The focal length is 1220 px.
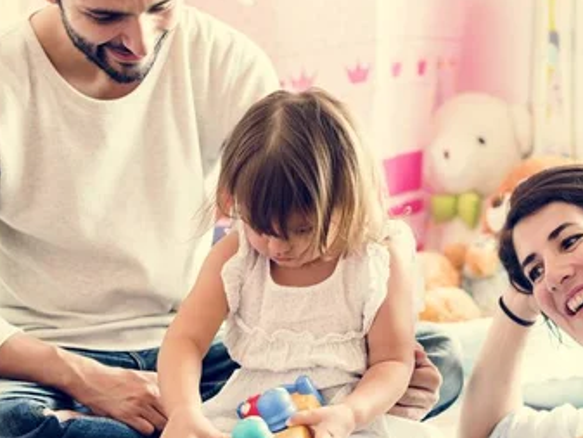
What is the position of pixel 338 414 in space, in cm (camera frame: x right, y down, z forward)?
(5, 20, 126)

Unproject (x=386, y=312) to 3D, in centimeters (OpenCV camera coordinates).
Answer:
(11, 11, 141)

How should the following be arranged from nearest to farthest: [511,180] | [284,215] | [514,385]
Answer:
[284,215] → [514,385] → [511,180]

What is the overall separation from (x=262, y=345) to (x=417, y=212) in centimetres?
165

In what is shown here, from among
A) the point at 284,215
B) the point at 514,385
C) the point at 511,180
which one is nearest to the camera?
the point at 284,215

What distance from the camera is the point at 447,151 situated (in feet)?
9.48

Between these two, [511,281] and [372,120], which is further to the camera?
[372,120]

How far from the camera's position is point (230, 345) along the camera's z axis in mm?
1458

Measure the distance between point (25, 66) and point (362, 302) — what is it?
55 cm

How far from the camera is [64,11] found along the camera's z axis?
5.08ft

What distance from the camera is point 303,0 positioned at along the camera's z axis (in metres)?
2.77

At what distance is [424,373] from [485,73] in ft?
5.79

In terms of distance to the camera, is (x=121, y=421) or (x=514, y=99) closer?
(x=121, y=421)

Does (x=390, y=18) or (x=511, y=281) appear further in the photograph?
(x=390, y=18)

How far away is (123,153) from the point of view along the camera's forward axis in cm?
165

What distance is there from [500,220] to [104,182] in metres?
1.29

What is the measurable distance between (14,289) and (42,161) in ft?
0.58

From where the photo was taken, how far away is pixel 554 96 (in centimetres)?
287

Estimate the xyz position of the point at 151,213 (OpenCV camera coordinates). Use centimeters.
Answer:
(-19, -1, 167)

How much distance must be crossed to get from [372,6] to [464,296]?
2.26 feet

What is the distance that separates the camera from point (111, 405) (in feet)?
4.76

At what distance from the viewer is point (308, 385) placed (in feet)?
4.36

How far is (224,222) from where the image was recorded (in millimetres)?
2510
